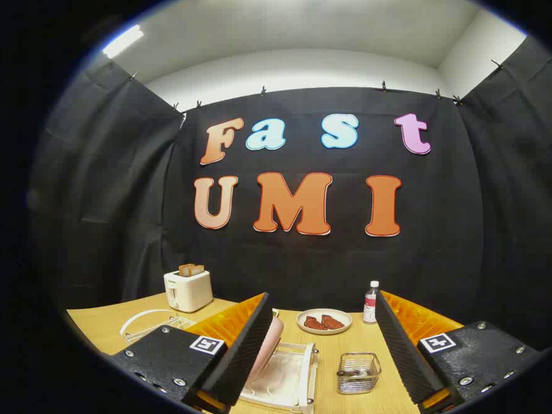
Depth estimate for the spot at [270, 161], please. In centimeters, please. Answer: Around 99.4 cm.
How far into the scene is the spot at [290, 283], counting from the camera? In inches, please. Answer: Around 32.8 in.
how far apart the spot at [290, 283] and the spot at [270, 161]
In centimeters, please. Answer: Around 66.4 cm.
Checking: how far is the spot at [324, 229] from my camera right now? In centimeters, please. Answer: Around 83.7 cm.
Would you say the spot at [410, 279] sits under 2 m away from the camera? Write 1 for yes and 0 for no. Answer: 1
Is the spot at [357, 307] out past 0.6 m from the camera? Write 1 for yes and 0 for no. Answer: 1
